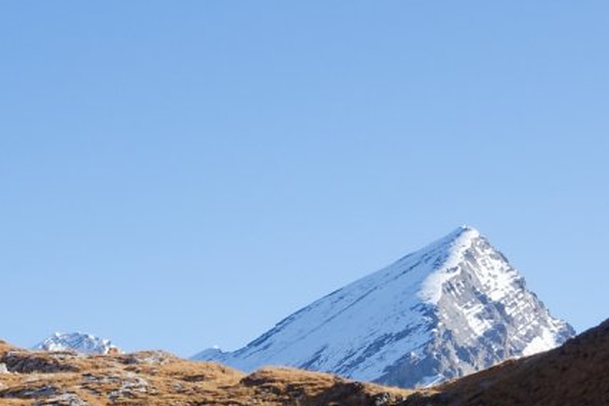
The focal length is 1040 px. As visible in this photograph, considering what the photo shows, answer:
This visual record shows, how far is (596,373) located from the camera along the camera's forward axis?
2239 inches

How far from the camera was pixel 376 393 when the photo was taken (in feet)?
246

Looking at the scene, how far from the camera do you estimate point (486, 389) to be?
2540 inches

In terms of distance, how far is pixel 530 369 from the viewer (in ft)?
212

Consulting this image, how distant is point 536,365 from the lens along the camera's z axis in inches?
2564

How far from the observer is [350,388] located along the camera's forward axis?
78211 mm
